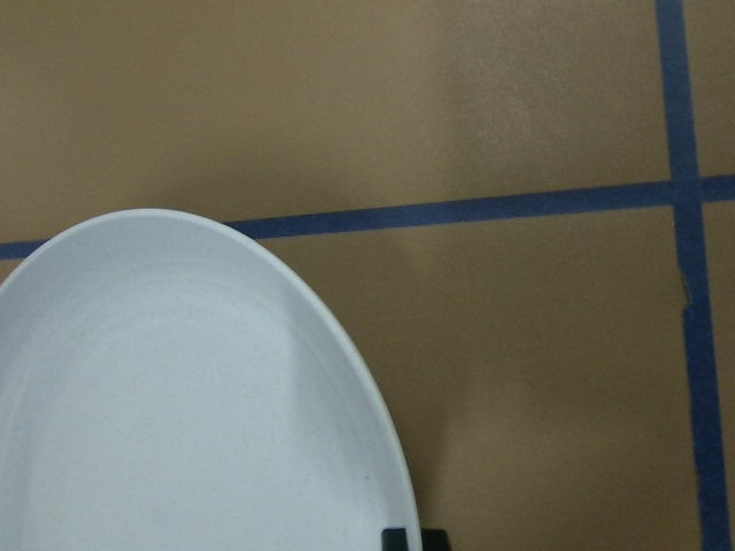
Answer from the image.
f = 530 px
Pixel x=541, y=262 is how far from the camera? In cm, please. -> 22.0
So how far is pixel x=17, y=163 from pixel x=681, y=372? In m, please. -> 0.355
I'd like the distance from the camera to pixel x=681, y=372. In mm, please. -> 202
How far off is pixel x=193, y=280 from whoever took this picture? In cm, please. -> 22.3
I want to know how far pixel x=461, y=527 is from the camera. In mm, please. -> 219
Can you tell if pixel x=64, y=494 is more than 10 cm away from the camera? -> yes
